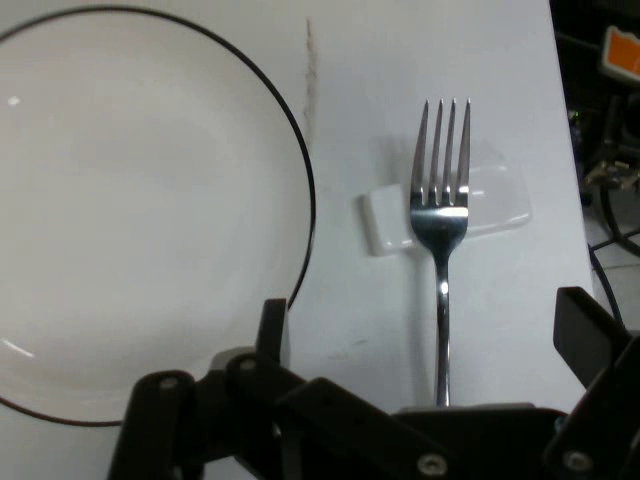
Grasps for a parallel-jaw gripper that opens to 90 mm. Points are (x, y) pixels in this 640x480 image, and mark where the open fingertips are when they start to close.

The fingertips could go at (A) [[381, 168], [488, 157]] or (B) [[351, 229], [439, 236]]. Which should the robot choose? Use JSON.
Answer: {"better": "A", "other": "finger_hits_object"}

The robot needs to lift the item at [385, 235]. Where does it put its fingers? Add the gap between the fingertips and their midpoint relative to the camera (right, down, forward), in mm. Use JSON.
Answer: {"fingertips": [[393, 159], [480, 171]], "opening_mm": 44, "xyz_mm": [57, -36, 298]}

